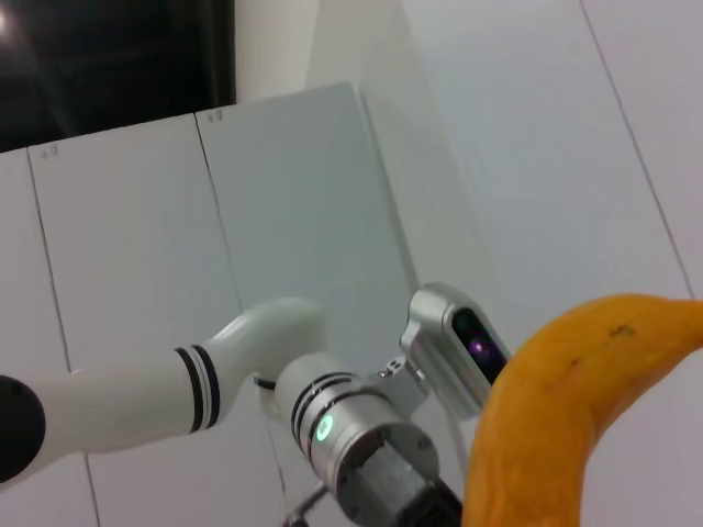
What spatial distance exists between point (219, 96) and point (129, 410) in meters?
3.553

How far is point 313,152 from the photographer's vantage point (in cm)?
154.5

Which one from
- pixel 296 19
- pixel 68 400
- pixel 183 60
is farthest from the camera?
pixel 183 60

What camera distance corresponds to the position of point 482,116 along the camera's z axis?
916 mm

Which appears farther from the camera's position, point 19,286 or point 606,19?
point 19,286

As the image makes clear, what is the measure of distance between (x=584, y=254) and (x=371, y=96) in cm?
83.0

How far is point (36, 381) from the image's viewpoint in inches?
16.19

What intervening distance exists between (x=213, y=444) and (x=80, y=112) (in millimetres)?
3461

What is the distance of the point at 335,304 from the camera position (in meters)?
1.477

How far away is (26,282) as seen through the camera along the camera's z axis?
147.1 centimetres

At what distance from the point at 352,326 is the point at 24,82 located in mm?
3422

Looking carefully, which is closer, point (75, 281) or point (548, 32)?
point (548, 32)

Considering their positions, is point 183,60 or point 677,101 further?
point 183,60

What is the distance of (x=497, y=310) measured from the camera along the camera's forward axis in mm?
1034

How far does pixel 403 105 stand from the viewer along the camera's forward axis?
4.240ft

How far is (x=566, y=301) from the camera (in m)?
0.824

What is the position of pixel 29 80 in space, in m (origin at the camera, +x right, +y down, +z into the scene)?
(-1.953, -1.101, 3.978)

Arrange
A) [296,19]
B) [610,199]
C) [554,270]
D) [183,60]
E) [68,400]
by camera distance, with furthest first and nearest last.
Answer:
1. [183,60]
2. [296,19]
3. [554,270]
4. [610,199]
5. [68,400]

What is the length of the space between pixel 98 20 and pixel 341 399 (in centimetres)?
394.7

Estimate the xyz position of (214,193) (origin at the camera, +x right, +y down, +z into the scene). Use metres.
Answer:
(-0.331, -0.167, 1.529)

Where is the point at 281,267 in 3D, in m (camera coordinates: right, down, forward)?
(-0.174, 0.002, 1.493)

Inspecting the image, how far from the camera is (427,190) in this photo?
4.081 ft

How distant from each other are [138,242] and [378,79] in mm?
640
